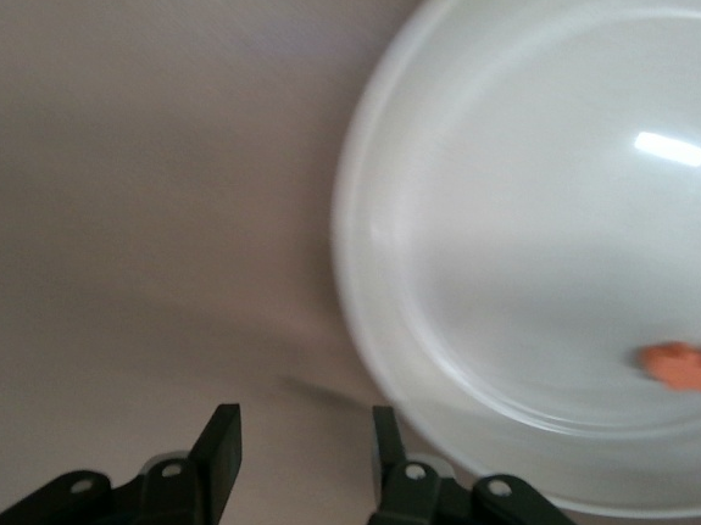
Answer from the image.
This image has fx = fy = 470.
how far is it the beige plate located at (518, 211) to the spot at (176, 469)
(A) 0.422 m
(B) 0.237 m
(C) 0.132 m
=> (C)
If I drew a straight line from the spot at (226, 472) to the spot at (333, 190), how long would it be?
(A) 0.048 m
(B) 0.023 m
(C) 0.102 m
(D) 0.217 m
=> (C)
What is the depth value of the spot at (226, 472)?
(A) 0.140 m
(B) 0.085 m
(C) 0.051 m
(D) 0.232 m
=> (A)
